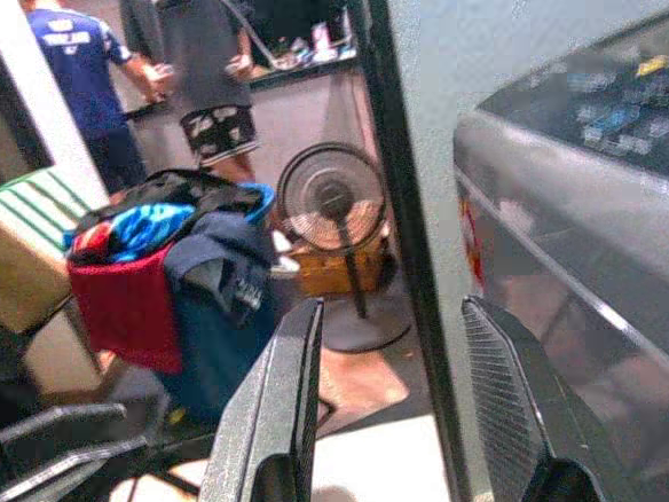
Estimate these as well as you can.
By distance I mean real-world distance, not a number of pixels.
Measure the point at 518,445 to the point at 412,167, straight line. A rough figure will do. 54 cm
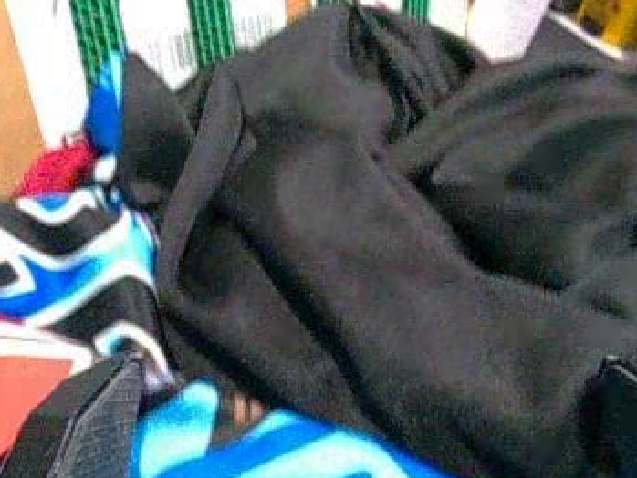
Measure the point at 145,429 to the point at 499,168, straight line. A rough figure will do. 11 cm
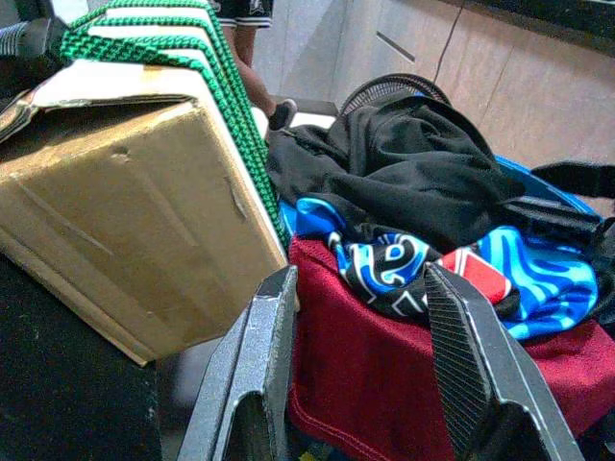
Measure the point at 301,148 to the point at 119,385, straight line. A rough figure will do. 21 cm
